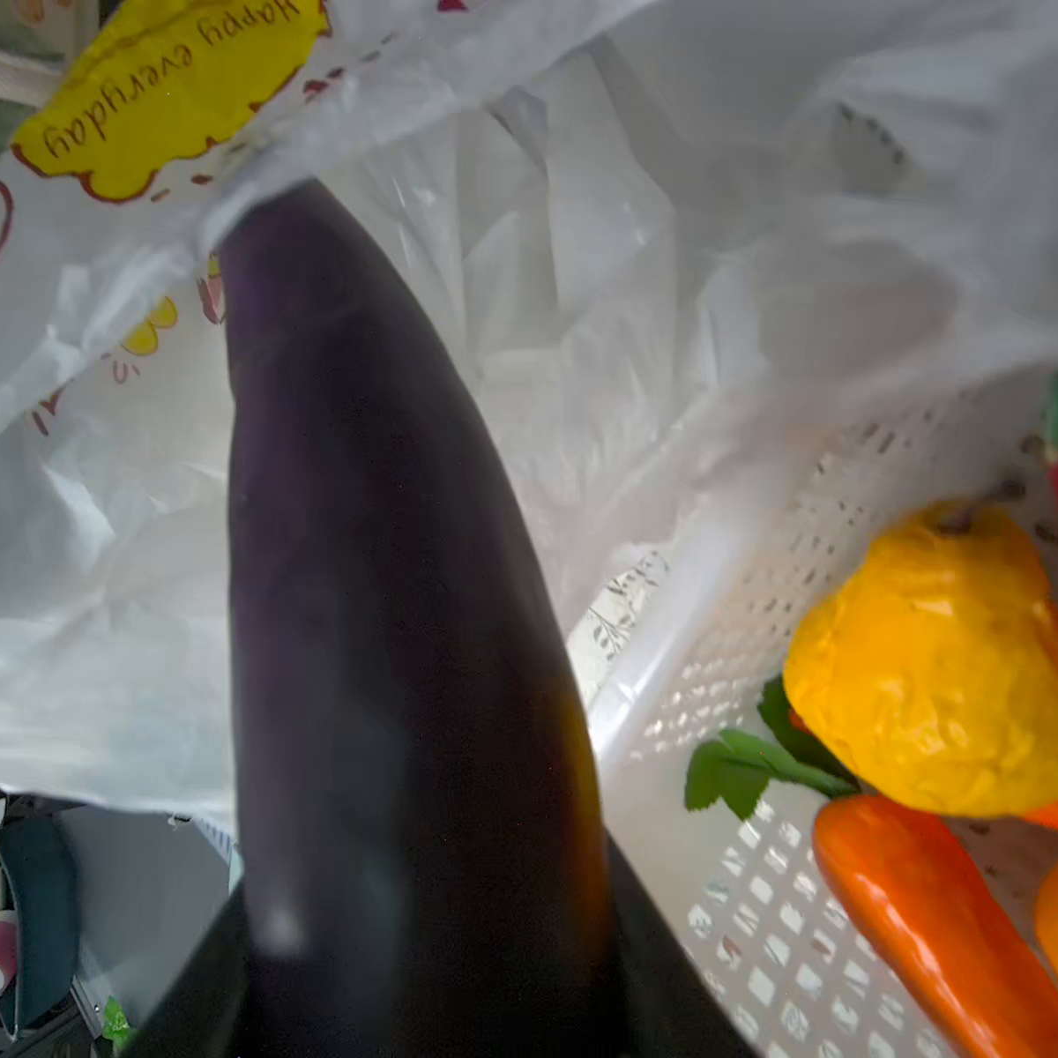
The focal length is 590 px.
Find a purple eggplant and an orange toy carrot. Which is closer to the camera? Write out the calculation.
Purple eggplant: at (431, 920), depth ≈ 6.2 cm
Orange toy carrot: at (895, 865), depth ≈ 17.5 cm
Comparison: 6.2 < 17.5
Answer: purple eggplant
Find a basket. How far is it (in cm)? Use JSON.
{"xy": [683, 644], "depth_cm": 15.7}
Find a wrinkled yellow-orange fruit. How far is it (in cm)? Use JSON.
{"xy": [948, 681], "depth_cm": 13.9}
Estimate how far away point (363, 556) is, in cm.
7.4
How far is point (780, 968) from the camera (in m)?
0.18
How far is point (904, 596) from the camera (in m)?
0.14
